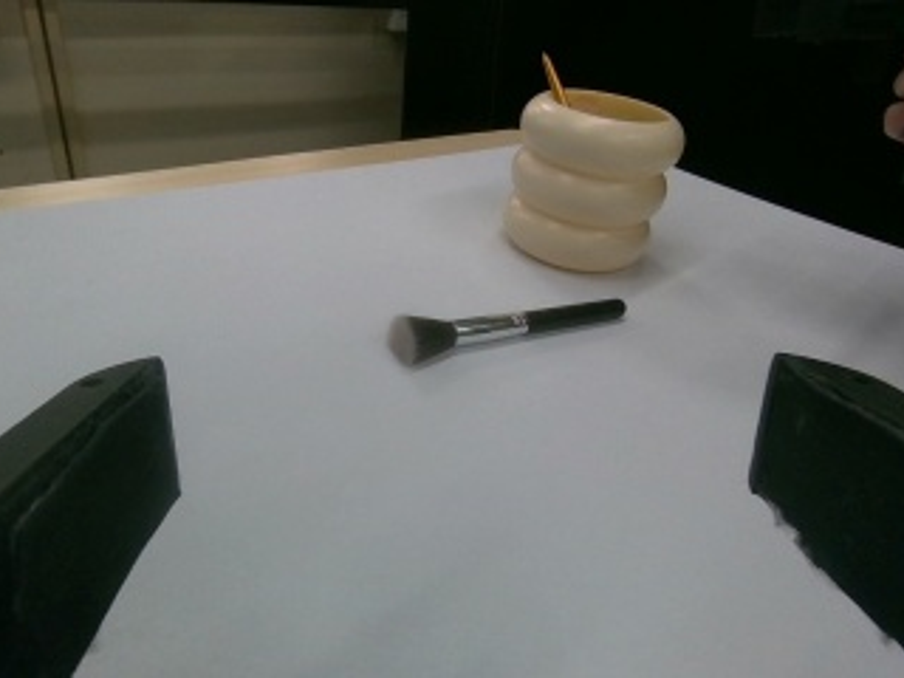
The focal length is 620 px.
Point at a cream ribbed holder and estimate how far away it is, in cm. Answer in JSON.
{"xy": [603, 145], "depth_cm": 35.7}
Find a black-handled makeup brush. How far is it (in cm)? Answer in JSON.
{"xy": [425, 337], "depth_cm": 29.7}
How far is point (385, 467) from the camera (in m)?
0.243
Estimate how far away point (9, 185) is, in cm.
134.0
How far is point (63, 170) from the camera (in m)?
1.405
